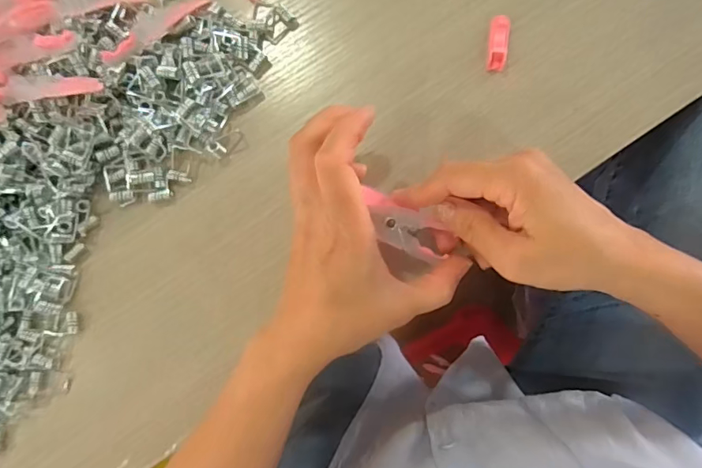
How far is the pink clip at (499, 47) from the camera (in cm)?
31.8
